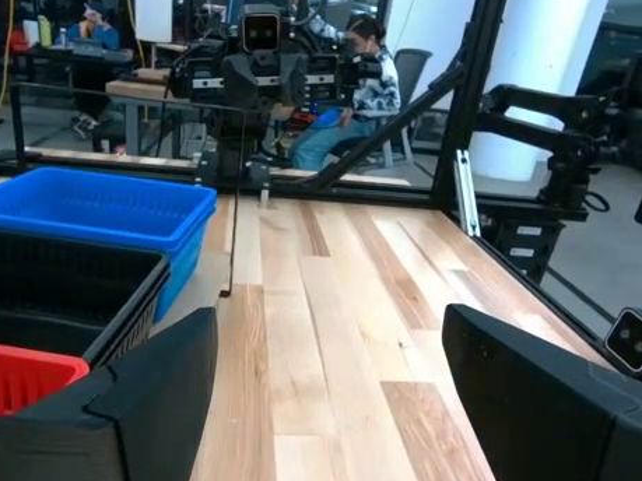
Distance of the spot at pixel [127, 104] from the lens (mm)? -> 2007 millimetres
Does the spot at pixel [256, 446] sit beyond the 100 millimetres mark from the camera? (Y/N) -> Y
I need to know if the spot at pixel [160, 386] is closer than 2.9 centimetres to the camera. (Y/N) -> N
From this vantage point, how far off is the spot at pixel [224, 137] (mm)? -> 715 millimetres
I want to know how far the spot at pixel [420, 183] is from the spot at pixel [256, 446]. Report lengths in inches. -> 28.2 inches
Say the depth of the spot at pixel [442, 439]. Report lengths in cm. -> 32.1 centimetres
